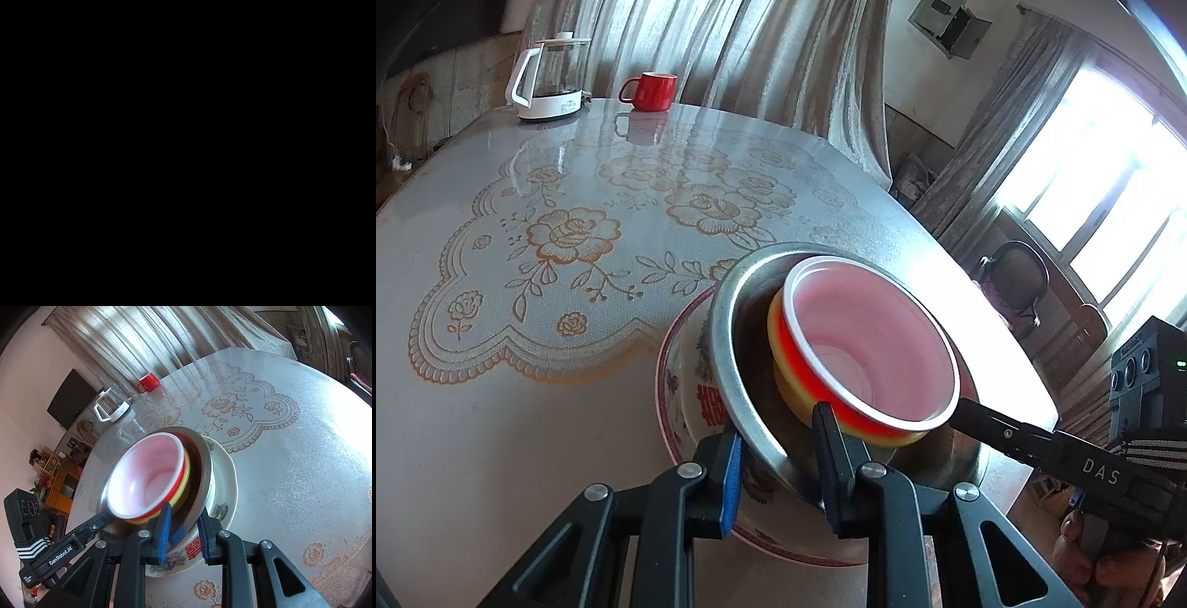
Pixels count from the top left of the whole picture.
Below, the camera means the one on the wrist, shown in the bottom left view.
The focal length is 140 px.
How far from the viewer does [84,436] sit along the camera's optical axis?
2.014m

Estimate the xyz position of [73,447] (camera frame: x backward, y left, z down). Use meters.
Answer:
(-2.144, 2.087, -0.400)

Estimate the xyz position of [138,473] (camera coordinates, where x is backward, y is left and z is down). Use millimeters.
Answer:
(-203, 65, 7)

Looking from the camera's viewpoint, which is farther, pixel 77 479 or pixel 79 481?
pixel 77 479

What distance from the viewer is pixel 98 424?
6.535ft

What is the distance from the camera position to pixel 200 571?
13.2 cm

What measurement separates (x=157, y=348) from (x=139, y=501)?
6.040ft

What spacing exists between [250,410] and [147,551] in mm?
266

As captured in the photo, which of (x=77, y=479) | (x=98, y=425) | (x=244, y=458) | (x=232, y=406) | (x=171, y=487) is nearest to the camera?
(x=171, y=487)

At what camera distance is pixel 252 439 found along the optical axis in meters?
0.195

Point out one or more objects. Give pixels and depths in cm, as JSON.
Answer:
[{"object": "stacked floral ceramic plates", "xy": [227, 483], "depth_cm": 13.7}]

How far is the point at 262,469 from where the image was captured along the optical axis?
163mm

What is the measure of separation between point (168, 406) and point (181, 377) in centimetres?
25.8

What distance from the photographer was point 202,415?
0.972 ft

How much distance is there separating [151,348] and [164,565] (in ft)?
6.309

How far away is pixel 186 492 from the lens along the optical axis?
0.130 metres

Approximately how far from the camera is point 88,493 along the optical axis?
1.302 feet

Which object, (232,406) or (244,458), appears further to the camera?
(232,406)
